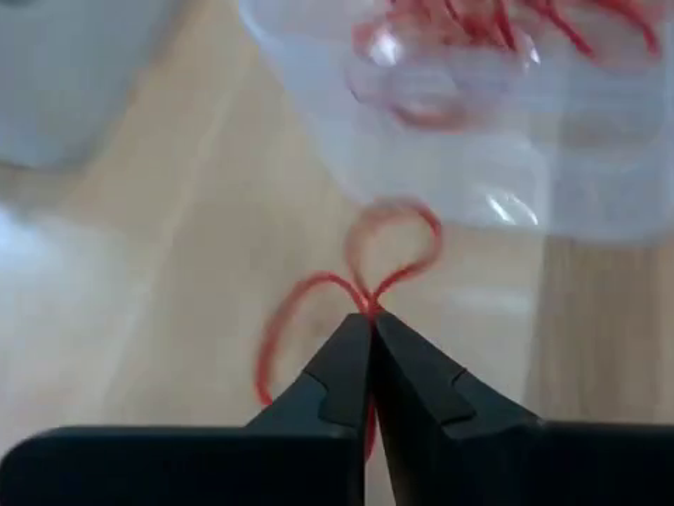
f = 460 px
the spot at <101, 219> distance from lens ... 7.4 inches
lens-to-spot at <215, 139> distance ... 7.7 inches
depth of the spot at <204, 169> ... 7.5 inches
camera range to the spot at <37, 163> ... 7.6 inches
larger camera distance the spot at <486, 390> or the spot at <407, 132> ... the spot at <407, 132>
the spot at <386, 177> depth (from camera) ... 6.9 inches
